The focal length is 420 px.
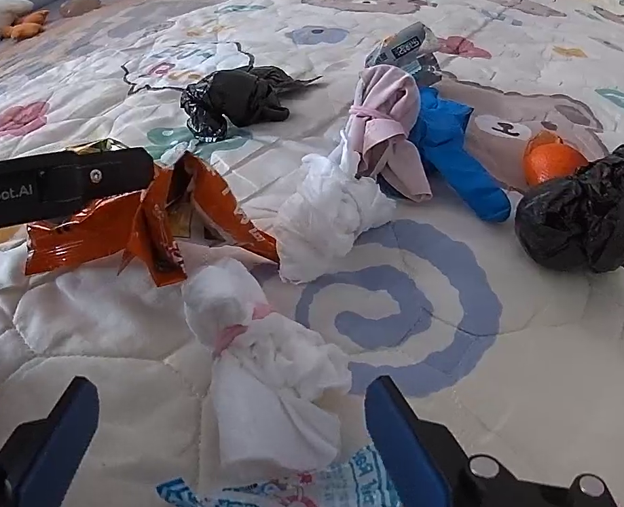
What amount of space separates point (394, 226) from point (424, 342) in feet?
0.24

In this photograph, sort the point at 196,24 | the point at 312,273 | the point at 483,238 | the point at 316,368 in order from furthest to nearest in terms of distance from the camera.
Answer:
the point at 196,24 > the point at 483,238 > the point at 312,273 > the point at 316,368

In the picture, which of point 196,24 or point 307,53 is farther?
point 196,24

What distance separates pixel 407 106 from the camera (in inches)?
8.87

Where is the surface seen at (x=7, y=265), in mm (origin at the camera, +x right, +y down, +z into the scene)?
(-173, 5, 194)

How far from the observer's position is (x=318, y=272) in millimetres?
193

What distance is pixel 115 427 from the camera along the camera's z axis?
13.3 cm

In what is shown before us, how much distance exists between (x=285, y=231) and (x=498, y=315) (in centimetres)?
10.5

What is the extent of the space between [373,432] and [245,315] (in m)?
0.06

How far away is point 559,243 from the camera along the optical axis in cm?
16.5

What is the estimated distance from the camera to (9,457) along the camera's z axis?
62 mm

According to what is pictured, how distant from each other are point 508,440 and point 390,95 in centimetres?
18.3

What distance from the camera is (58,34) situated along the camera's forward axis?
2.731 ft

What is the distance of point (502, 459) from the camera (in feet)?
0.43

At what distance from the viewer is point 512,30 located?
549 mm

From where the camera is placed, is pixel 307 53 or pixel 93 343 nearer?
pixel 93 343

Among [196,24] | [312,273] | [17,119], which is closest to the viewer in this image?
[312,273]

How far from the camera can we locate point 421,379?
0.16m

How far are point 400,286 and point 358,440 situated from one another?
0.257ft

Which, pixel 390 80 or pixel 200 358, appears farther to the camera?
pixel 390 80

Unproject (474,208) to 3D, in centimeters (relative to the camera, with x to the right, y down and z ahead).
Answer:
(9.3, -2.5, 22.4)

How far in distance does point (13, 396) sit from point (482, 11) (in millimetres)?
833

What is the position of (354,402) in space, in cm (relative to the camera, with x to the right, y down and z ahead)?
(1.7, 5.5, 14.9)
